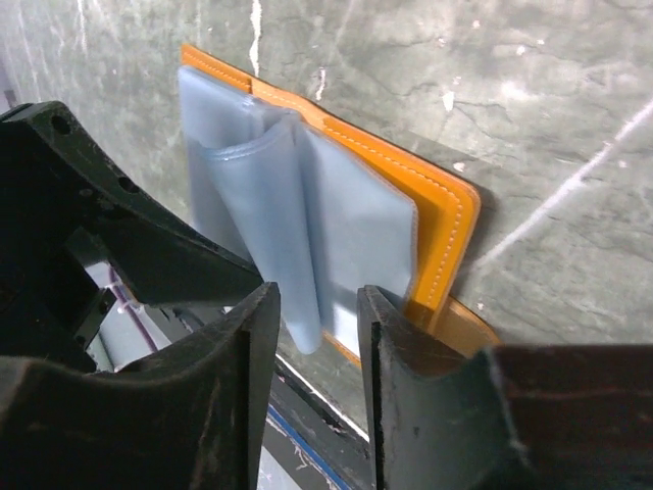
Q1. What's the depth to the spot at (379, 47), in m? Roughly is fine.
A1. 0.12 m

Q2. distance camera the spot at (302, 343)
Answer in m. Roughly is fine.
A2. 0.18 m

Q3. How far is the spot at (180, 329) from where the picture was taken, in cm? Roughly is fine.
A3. 35 cm

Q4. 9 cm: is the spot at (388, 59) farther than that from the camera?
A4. yes

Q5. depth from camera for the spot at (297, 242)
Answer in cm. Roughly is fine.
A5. 15 cm

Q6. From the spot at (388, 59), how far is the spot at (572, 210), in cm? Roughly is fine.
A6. 6 cm

